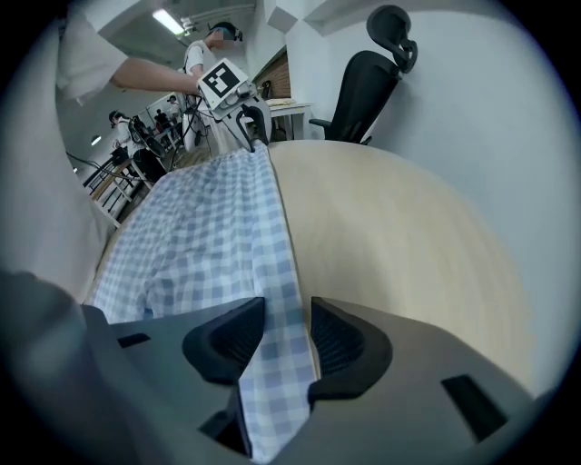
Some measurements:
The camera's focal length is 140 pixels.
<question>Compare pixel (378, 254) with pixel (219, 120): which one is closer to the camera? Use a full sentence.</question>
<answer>Between pixel (378, 254) and pixel (219, 120), the one that comes first in depth is pixel (378, 254).</answer>
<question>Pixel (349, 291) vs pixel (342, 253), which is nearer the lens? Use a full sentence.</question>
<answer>Measured from the camera, the closer of pixel (349, 291) and pixel (342, 253) is pixel (349, 291).</answer>
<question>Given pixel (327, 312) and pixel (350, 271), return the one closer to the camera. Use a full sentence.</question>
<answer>Looking at pixel (327, 312) and pixel (350, 271), what sits nearer the lens is pixel (327, 312).</answer>
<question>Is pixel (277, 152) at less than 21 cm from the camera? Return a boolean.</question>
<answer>False</answer>
